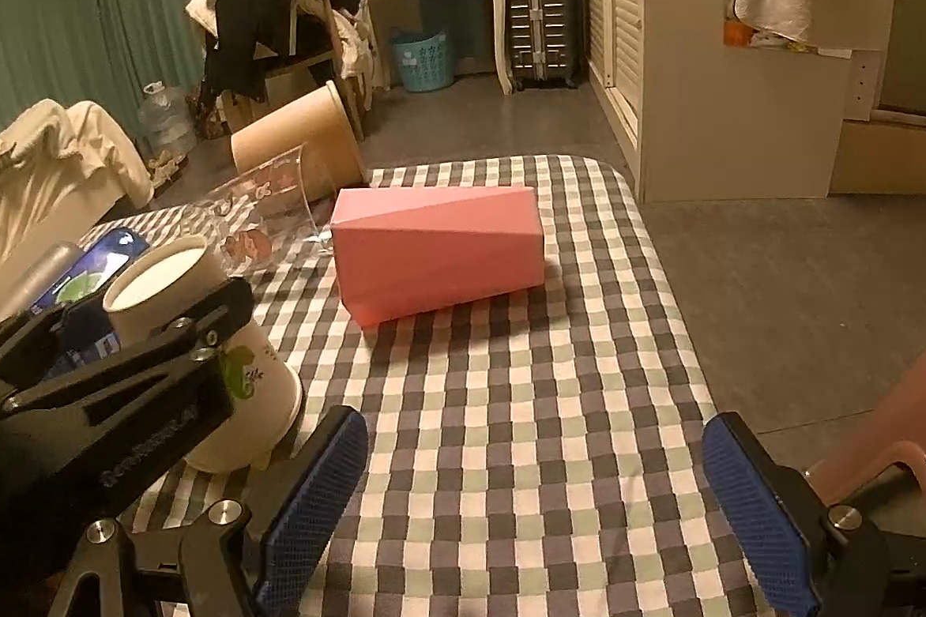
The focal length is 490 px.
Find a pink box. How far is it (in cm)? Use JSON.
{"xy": [411, 248], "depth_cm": 21.2}
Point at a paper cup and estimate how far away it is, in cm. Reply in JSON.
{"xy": [174, 276], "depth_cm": 14.0}
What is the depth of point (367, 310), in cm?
22.1
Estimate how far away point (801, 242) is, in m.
1.155
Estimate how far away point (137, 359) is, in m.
0.099
